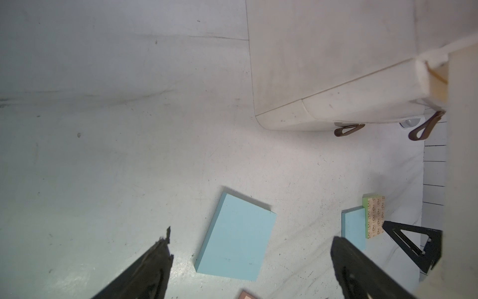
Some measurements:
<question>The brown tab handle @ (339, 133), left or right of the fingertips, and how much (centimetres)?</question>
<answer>right 14.7 cm</answer>
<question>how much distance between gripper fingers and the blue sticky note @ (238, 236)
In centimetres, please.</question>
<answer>approximately 10.3 cm</answer>
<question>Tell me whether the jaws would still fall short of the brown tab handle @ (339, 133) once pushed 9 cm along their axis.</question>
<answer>yes</answer>
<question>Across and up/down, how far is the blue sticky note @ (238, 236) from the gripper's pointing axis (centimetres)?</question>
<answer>left 1.0 cm; down 7.9 cm</answer>
